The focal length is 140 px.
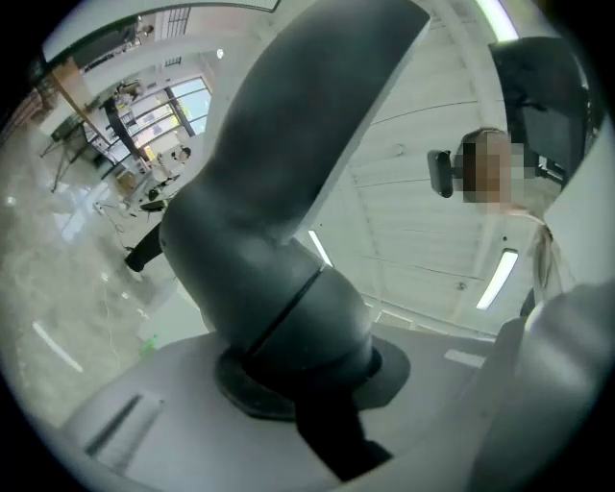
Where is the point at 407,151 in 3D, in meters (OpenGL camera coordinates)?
(1.038, 0.971, -1.163)

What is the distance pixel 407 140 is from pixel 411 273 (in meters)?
1.970

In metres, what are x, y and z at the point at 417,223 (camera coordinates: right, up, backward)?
(1.408, 0.279, -1.583)

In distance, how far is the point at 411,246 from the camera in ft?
6.049

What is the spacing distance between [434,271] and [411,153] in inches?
65.74

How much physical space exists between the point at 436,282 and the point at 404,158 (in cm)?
187.2

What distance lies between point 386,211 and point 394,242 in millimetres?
533

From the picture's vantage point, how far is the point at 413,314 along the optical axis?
97.88 inches

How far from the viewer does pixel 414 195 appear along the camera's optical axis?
1.411 metres

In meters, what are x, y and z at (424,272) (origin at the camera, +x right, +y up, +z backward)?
(1.830, -0.427, -1.890)

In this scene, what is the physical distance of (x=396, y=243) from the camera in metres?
2.041

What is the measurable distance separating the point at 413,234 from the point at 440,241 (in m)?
0.366

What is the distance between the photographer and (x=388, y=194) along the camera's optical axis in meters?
1.673

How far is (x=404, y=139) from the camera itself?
1.113 metres

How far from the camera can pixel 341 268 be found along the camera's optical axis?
3.817m

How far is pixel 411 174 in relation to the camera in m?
1.291

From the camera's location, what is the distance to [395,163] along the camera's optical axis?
1.356m

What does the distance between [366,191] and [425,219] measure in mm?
862
